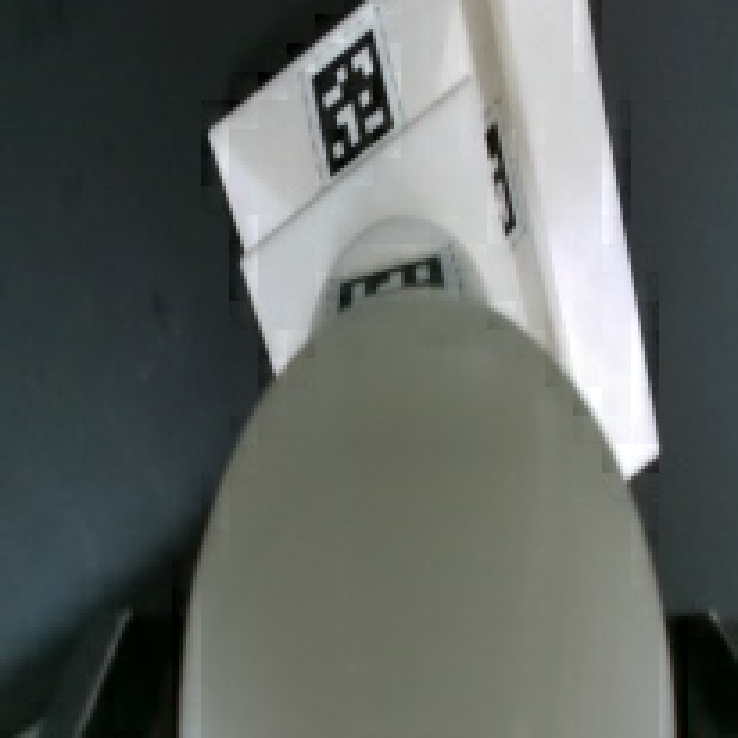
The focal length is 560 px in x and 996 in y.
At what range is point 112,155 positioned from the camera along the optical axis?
184mm

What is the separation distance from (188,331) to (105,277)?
0.03 meters

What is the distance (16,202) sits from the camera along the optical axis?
187 mm

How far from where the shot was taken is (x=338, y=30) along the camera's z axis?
0.17 m

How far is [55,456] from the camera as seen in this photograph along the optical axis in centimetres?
20.5

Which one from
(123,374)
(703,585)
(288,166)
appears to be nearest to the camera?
(288,166)

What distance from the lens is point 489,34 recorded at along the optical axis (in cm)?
16.6

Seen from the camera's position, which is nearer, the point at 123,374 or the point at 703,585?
the point at 123,374

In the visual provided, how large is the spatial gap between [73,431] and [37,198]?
0.05m

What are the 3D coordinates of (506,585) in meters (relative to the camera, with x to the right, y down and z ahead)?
(0.016, 0.014, 0.064)

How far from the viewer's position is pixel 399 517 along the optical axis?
0.07 metres

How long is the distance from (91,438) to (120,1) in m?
0.09

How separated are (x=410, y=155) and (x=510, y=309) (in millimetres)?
31

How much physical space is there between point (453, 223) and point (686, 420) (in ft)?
0.42

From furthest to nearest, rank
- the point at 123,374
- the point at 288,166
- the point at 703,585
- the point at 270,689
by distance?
the point at 703,585 → the point at 123,374 → the point at 288,166 → the point at 270,689

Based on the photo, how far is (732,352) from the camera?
0.20 m

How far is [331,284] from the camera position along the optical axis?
12.3 centimetres

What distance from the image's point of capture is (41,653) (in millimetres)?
222

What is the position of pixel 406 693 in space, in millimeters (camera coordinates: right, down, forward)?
(4, 20, 63)

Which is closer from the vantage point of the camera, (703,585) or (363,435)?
(363,435)

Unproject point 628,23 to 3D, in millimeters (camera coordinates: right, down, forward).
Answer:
(82, -61, 177)

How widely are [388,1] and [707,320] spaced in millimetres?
128
